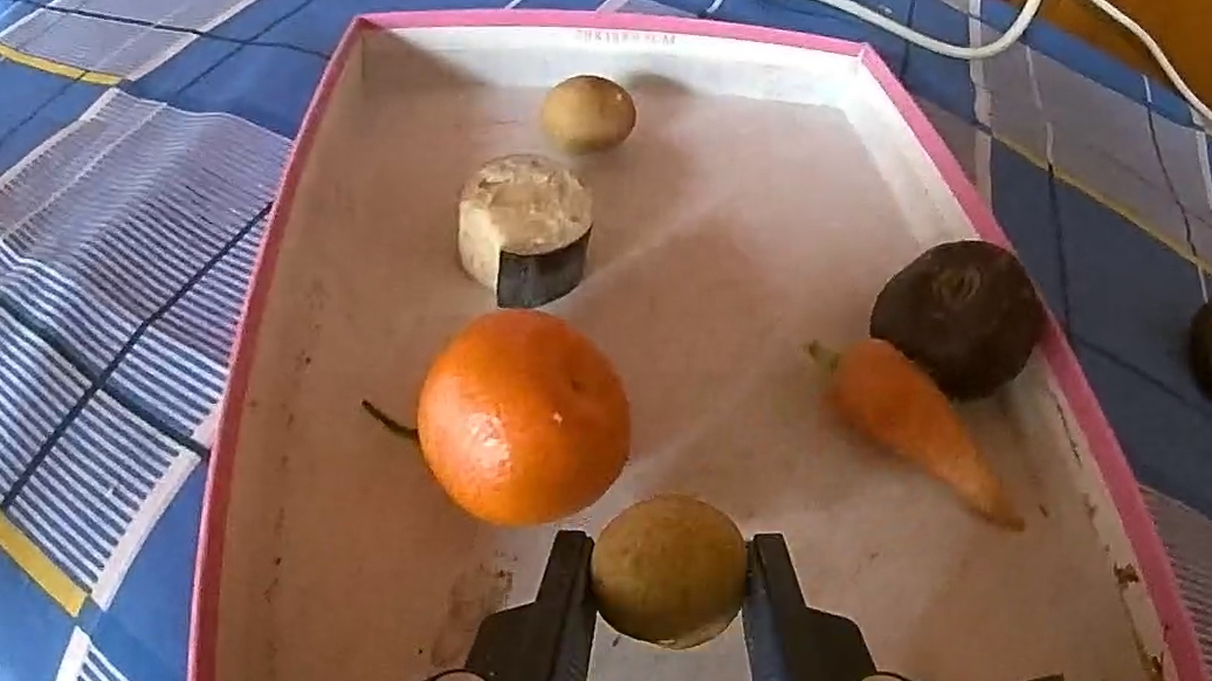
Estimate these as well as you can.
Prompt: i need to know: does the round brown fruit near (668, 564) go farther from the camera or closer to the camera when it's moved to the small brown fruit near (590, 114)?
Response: Farther.

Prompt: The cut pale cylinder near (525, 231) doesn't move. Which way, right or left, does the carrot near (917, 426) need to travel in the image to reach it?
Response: Left.

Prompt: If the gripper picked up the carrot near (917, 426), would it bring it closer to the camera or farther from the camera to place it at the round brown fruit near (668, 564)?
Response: Closer.

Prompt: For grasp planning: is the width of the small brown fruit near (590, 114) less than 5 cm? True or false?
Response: True.

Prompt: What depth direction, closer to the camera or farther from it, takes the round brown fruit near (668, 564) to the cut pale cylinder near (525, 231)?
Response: Farther.

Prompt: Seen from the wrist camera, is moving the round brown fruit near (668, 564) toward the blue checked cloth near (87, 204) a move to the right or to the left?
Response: Left.

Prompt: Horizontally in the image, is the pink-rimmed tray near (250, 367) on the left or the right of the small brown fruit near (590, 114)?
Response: Left.

